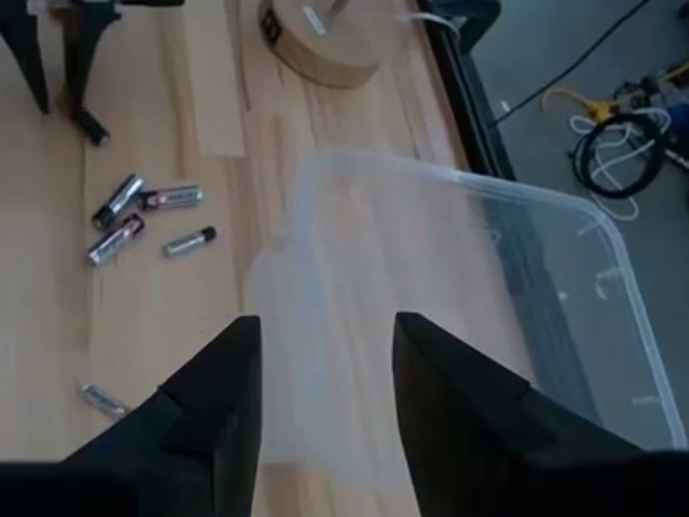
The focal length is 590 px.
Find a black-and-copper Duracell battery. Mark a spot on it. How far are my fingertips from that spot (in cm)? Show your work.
Where the fingertips would meet: pixel (317, 336), depth ≈ 10.9 cm
Black-and-copper Duracell battery: pixel (128, 191), depth ≈ 44.2 cm
Forward = object depth - fingertip depth = 44.2 - 10.9 = 33.3 cm
Right of the fingertips ≈ -11.0 cm
Down from the fingertips ≈ -5.3 cm
Total distance = sqrt(forward^2 + right^2 + down^2) = sqrt(33.3^2 + (-11.0)^2 + (-5.3)^2) = 35.5 cm
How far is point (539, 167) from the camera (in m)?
2.032
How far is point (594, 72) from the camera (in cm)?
244.4
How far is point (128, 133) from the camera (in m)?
0.474
